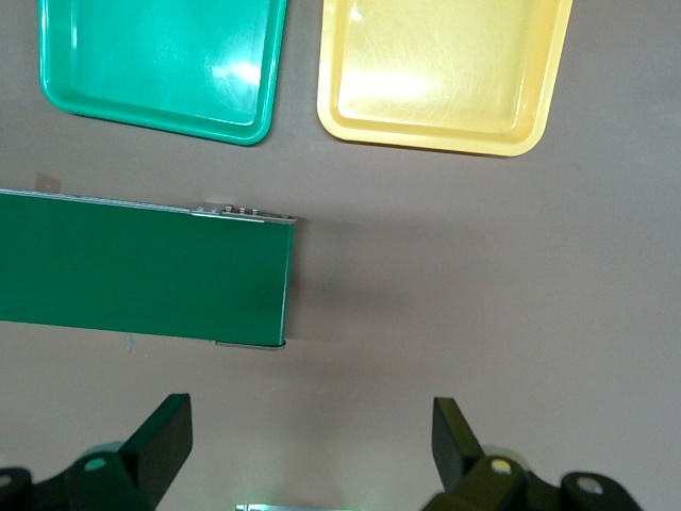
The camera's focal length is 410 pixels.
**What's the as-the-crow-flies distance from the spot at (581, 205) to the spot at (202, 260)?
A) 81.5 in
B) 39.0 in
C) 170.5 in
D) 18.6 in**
D)

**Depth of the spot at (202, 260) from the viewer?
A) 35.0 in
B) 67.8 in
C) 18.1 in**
C)

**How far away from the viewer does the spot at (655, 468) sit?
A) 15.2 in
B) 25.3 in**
B)

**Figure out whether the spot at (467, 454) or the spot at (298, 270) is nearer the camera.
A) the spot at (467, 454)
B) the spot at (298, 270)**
A)

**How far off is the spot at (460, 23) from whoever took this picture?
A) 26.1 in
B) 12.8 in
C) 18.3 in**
C)

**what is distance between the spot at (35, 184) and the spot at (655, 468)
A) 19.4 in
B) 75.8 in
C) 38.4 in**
C)

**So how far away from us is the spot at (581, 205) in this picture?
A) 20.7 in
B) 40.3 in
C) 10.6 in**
A)

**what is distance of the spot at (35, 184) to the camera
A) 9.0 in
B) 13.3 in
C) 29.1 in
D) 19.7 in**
D)

